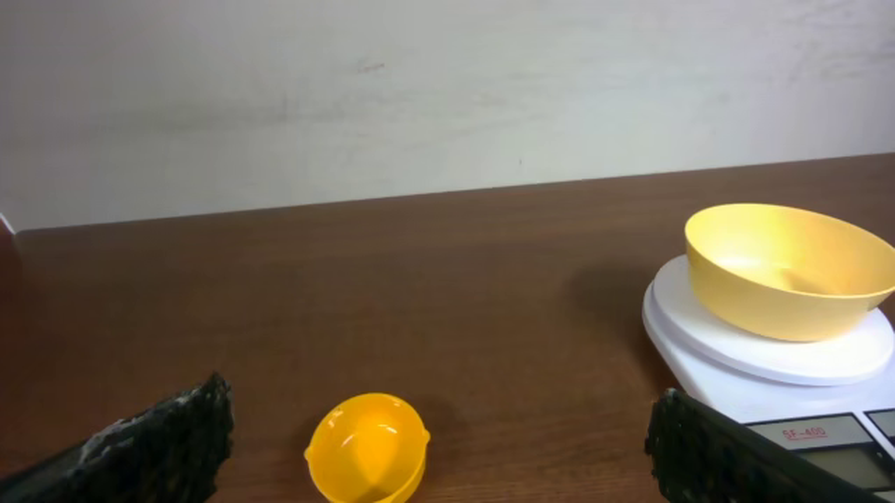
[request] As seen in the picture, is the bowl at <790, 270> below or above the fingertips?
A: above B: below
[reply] A: above
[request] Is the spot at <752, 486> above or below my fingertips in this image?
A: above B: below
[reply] B: below
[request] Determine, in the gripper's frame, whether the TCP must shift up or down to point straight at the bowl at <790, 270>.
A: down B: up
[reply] A: down
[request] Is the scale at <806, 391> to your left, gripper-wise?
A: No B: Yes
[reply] A: No
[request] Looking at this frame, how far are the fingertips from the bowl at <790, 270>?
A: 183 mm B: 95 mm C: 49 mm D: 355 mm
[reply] D: 355 mm
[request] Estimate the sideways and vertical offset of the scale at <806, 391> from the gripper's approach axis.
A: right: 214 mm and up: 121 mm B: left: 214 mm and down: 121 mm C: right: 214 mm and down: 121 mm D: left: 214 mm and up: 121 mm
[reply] C: right: 214 mm and down: 121 mm
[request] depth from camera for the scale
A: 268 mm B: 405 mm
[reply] A: 268 mm
